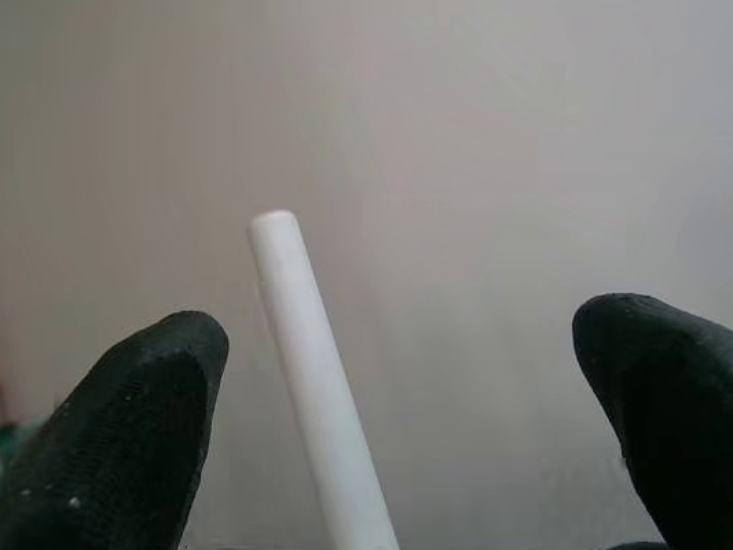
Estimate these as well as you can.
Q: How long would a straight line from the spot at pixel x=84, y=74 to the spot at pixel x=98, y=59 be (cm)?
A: About 3.0 cm, straight-line.
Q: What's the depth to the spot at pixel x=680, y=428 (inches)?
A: Somewhere near 2.8 in.
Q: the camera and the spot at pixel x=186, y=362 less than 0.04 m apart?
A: No
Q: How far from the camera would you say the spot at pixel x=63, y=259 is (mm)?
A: 814 mm or so.
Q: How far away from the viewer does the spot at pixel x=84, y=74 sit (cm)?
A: That's 78.5 cm.
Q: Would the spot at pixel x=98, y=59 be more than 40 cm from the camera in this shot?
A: Yes
